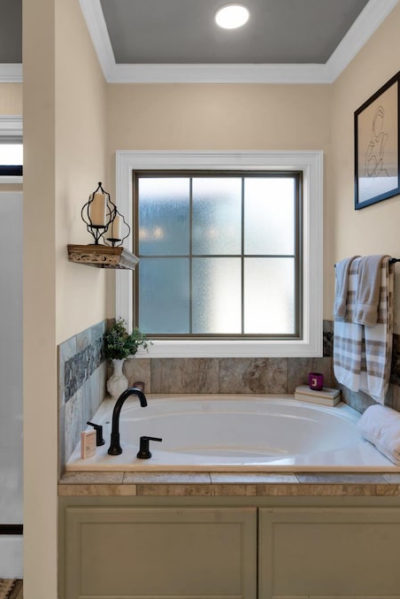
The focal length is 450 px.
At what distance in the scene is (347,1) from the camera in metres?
2.07

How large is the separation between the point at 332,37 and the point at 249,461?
7.05 feet

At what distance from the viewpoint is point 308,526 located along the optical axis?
5.58 feet

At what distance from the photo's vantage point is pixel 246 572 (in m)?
1.69

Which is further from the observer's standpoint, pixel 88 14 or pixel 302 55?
pixel 302 55

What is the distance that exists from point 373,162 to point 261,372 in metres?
1.32

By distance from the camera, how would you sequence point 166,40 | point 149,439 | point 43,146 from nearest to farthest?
point 43,146 → point 149,439 → point 166,40

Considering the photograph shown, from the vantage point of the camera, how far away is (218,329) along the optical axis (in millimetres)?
2885

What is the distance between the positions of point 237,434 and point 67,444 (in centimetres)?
116

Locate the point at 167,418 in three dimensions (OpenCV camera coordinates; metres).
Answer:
(-0.18, 0.66, 2.53)

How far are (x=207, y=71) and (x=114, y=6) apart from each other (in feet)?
2.41

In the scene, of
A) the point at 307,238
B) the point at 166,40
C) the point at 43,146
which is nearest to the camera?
the point at 43,146

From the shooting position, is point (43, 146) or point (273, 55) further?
point (273, 55)

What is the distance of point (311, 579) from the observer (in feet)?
5.60

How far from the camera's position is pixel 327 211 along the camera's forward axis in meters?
2.78

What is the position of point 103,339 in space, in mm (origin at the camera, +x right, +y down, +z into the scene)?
(-546, 224, 2537)

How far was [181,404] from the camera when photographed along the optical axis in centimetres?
260

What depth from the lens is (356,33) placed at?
7.49ft

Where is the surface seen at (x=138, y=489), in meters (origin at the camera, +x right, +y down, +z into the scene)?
(-0.23, 0.69, 1.65)

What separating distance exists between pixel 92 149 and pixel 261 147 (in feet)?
3.44

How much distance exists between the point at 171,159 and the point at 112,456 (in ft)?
5.62

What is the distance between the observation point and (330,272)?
281 cm

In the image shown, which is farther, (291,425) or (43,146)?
(291,425)
